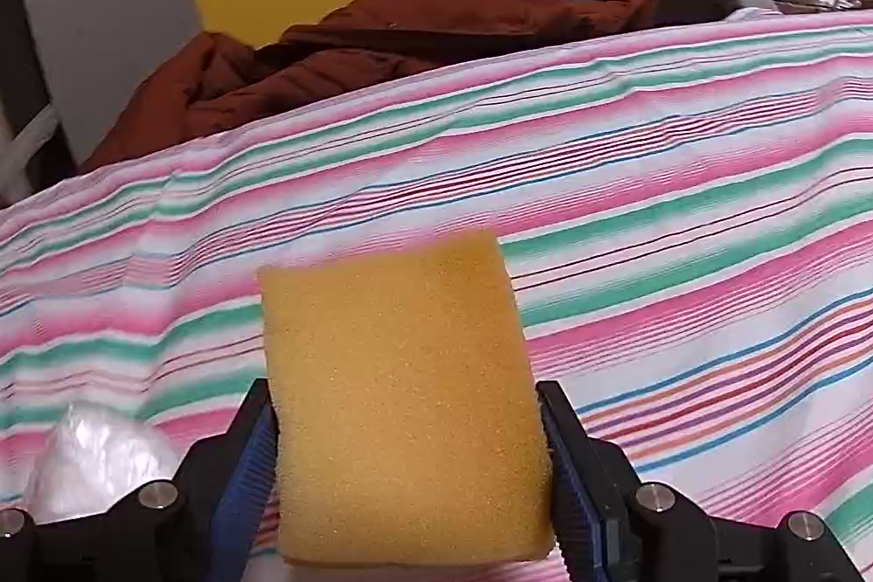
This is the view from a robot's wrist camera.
object width the yellow sponge at column 414, row 452 ... 51 millimeters
farther of the yellow sponge at column 414, row 452 and the striped cloth ... the striped cloth
